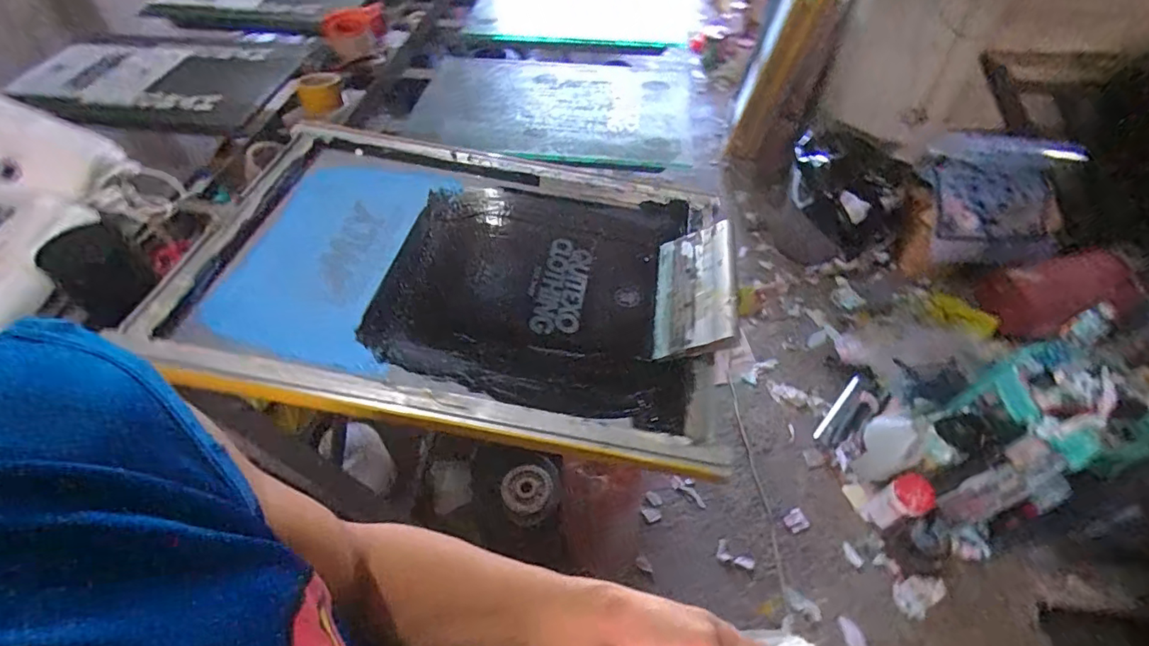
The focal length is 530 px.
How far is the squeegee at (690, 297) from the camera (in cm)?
77.3
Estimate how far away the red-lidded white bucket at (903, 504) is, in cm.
139.4
